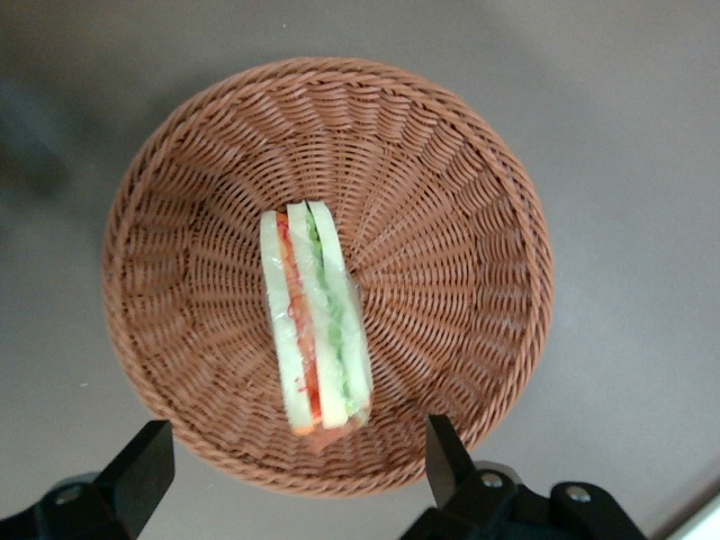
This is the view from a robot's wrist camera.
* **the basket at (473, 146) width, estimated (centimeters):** 29
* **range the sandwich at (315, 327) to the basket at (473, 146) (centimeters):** 15
